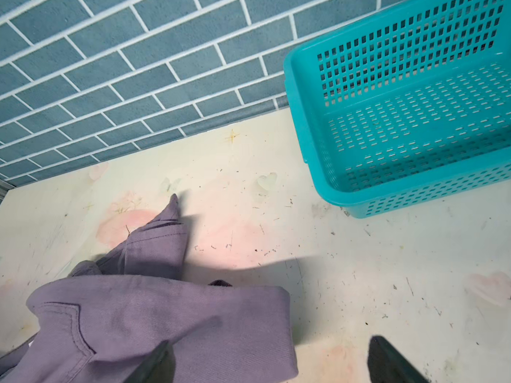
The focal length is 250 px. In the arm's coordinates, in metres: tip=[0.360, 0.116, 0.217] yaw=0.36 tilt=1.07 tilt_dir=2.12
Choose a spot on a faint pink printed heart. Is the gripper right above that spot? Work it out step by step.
Faint pink printed heart: pixel (492, 288)
Spot straight below the gripper: (327, 365)
Offset right in the image ≈ 0.173 m
Offset up in the image ≈ 0.063 m
Image right, in the arm's axes = (cos(yaw), sin(yaw)) = (cos(0.36), sin(0.36)) = (0.936, 0.352)
Image up, in the arm's axes = (-sin(yaw), cos(yaw)) = (-0.352, 0.936)
Move = offset right · image right + offset up · image up = 0.173 · (0.936, 0.352) + 0.063 · (-0.352, 0.936) = (0.140, 0.120) m
Goal = tip + move = (0.360, 0.116) + (0.140, 0.120) = (0.500, 0.236) m
Length of the move = √(0.140² + 0.120²) = 0.184 m
Lined up (within 0.02 m)? 0.184 ≥ 0.02, so no
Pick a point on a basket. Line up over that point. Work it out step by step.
Basket: pixel (453, 95)
Spot straight below the gripper: (327, 365)
Offset right in the image ≈ 0.226 m
Offset up in the image ≈ 0.322 m
Image right, in the arm's axes = (cos(yaw), sin(yaw)) = (cos(0.36), sin(0.36)) = (0.936, 0.352)
Image up, in the arm's axes = (-sin(yaw), cos(yaw)) = (-0.352, 0.936)
Move = offset right · image right + offset up · image up = 0.226 · (0.936, 0.352) + 0.322 · (-0.352, 0.936) = (0.098, 0.381) m
Goal = tip + move = (0.360, 0.116) + (0.098, 0.381) = (0.458, 0.497) m
Length of the move = √(0.098² + 0.381²) = 0.393 m
Lined up before moving (within 0.02 m)? 0.393 ≥ 0.02, so no
